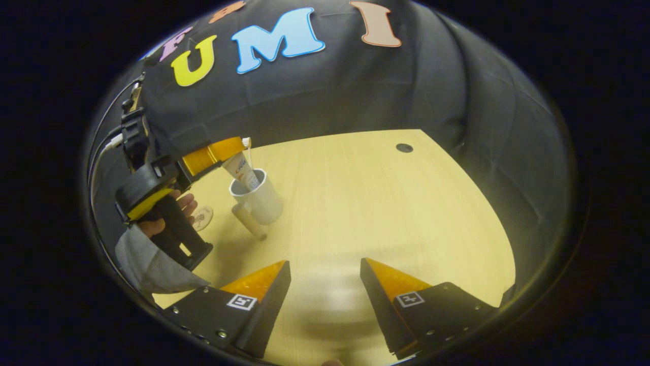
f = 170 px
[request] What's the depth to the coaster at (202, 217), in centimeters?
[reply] About 34.8 centimeters from the camera.
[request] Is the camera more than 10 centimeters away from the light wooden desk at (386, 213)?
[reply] yes
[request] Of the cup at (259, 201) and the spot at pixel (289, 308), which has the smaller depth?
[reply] The spot at pixel (289, 308), it seems.
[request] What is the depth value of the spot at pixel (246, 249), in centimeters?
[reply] The depth is 28.1 centimeters.
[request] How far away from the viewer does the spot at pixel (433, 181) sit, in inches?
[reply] Depth: 13.8 inches.
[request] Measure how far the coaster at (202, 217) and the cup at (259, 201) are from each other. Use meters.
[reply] About 0.242 meters apart.
